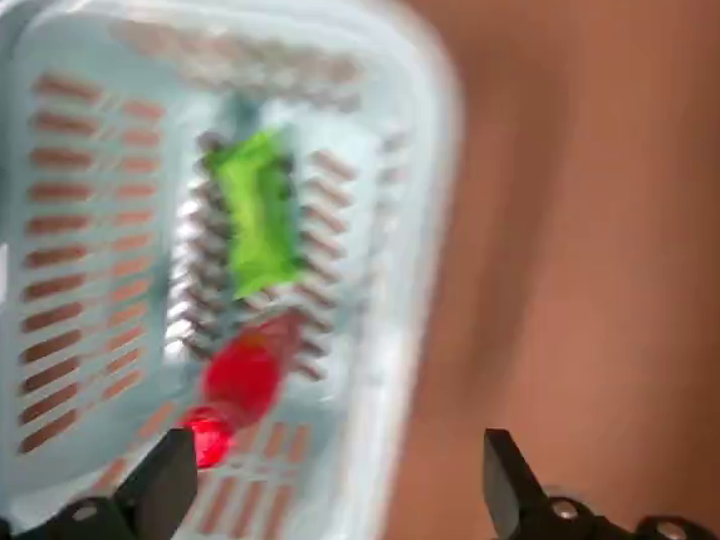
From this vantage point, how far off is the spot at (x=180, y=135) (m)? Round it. Its depth is about 0.39m.
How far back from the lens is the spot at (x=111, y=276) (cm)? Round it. That's 35cm.
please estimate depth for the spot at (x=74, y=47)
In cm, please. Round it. About 26cm from the camera.
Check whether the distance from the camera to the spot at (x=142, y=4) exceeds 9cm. yes
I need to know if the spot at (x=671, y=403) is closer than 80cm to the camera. yes
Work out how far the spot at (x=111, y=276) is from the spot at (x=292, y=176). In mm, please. I'd say 155mm.
